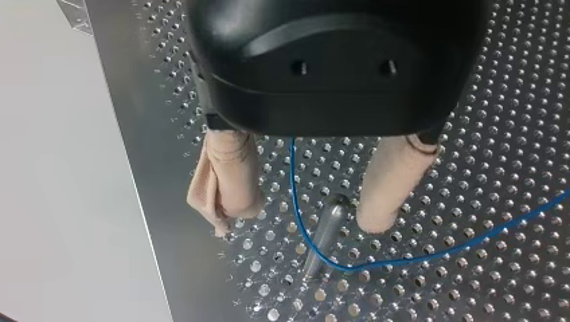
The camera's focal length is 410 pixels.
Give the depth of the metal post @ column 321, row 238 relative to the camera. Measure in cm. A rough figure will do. Roughly 22cm.
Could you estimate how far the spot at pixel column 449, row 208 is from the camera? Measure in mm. Roughly 363mm.
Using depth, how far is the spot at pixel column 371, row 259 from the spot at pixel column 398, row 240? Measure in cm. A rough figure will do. Roughly 3cm.
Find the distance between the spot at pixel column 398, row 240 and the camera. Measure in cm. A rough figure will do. Roughly 35cm.
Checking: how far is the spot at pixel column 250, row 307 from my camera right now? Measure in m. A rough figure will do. Roughly 0.32m.
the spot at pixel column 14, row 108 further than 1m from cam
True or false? False.
